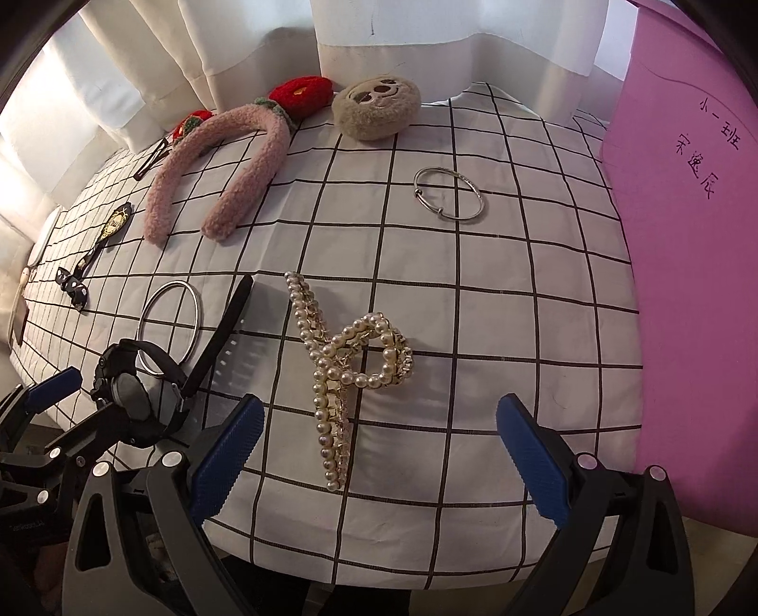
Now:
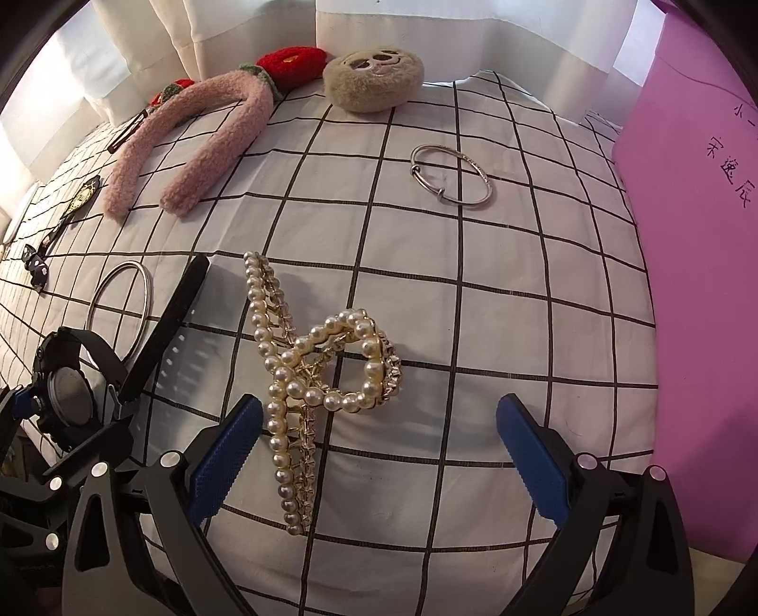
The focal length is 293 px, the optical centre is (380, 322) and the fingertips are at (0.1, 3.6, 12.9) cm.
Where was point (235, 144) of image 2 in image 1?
[262, 177]
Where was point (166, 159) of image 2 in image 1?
[196, 188]
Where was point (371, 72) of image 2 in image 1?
[373, 105]
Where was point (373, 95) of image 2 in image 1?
[377, 126]
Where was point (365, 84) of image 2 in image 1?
[370, 117]
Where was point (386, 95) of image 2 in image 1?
[389, 124]
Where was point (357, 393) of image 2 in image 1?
[378, 373]
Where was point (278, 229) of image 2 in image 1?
[308, 250]
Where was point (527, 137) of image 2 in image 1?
[517, 149]
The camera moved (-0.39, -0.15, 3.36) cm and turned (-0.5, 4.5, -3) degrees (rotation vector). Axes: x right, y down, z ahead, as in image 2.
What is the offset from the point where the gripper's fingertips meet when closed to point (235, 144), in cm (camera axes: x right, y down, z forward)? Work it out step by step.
Match in image 1: (262, 177)
Lens distortion: too large to triangulate
Depth by eye ≈ 14.1 cm
Right of the camera ≈ -9.0 cm
Down from the camera ≈ -11.1 cm
From the fingertips = (right, down, depth) - fingertips = (-9.0, -11.1, 14.1) - (0.1, 3.6, 12.9) = (-9.1, -14.7, 1.2) cm
Is that point where the fingertips would close? no
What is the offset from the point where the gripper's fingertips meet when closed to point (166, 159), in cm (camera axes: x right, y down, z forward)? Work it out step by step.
Match in image 1: (196, 188)
Lens distortion: too large to triangulate
Depth by eye ≈ 16.4 cm
Right of the camera ≈ -17.7 cm
Down from the camera ≈ -13.5 cm
From the fingertips = (right, down, depth) - fingertips = (-17.7, -13.5, 16.4) - (0.1, 3.6, 12.9) = (-17.8, -17.1, 3.5) cm
Is that point where the fingertips would close? no
